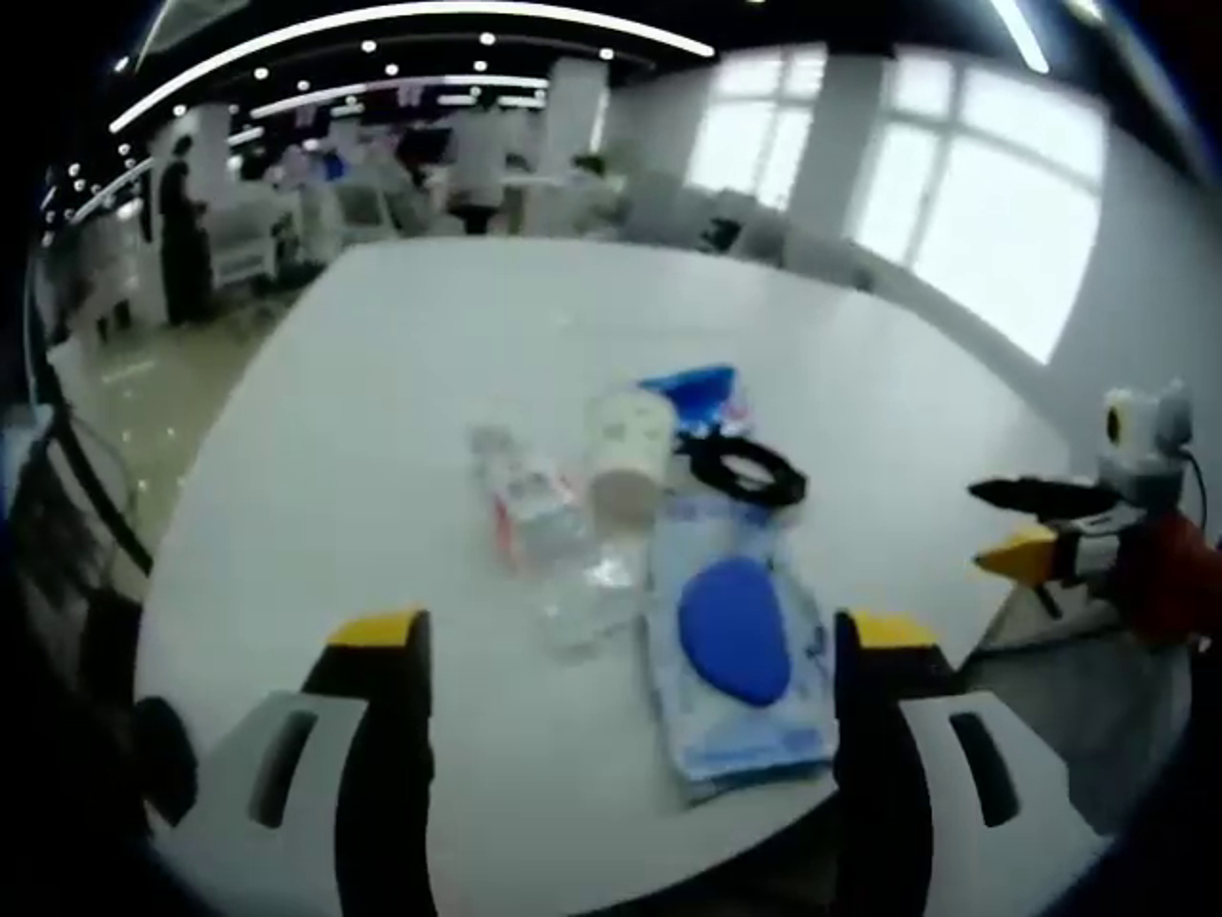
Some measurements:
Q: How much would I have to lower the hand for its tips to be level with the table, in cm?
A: 11.4 centimeters.
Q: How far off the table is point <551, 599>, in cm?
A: 0.0 centimeters.
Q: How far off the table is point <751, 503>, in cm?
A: 2.1 centimeters.
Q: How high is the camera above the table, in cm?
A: 23.1 centimeters.
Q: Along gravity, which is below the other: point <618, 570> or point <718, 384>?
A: Point <618, 570>.
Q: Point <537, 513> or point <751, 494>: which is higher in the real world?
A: Point <537, 513>.
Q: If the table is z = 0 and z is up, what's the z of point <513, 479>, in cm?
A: 5.3 centimeters.
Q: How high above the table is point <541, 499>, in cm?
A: 5.1 centimeters.
